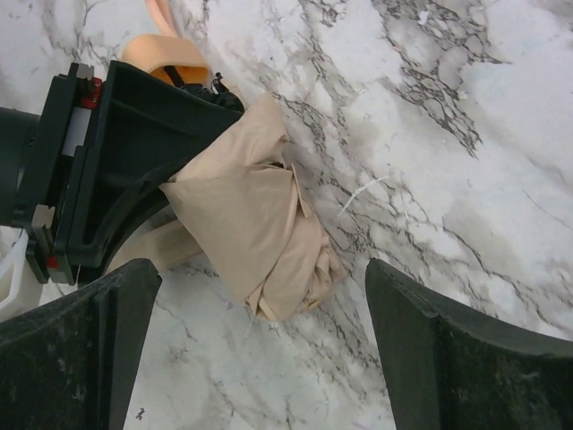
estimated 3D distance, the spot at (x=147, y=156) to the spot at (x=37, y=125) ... 5.0cm
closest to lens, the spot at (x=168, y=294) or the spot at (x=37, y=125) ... the spot at (x=37, y=125)
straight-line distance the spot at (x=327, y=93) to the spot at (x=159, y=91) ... 10.7cm
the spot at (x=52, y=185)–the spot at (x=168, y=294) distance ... 13.2cm
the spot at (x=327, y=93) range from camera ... 25.5cm
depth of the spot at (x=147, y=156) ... 19.5cm
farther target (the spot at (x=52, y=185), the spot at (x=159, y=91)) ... the spot at (x=159, y=91)
